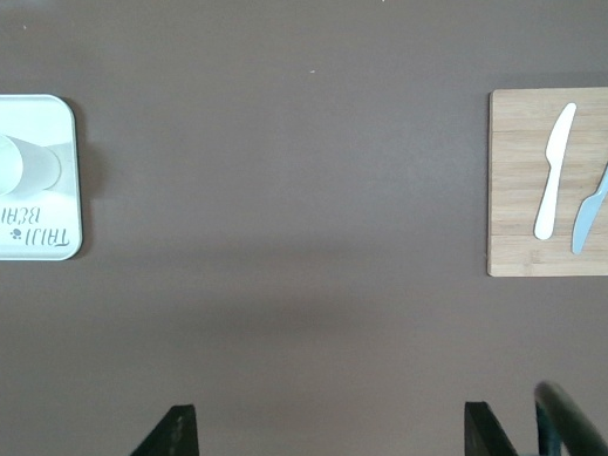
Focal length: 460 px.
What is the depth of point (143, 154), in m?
0.604
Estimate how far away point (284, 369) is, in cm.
63.1
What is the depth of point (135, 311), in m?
0.629
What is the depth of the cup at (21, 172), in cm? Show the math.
Real span ~ 6.4 cm
Edge pixels: (21, 140), (21, 192)
Span in pixels = 192 - 140 = 52 px
Depth = focal length * real span / span in pixels = 460 * 6.4 / 52 = 56.6 cm
